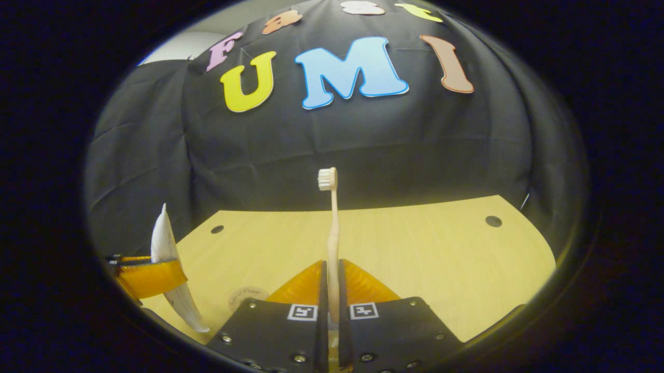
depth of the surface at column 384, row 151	47 cm.
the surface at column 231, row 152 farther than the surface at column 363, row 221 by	24 cm.
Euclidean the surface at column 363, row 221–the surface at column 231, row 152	65 cm.
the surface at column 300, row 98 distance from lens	46 cm.
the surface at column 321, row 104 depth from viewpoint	45 cm.
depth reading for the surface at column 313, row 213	48 cm.
